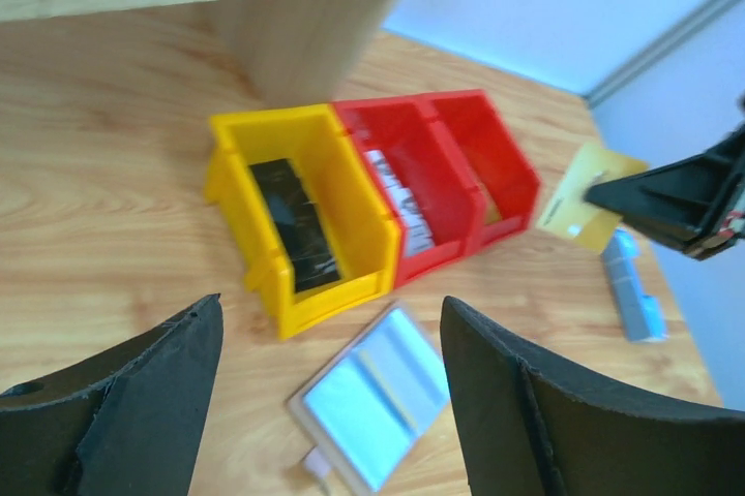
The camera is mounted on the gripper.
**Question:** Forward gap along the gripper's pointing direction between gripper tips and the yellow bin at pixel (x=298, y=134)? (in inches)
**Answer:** 10.5

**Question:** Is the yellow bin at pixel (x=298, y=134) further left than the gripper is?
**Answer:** yes

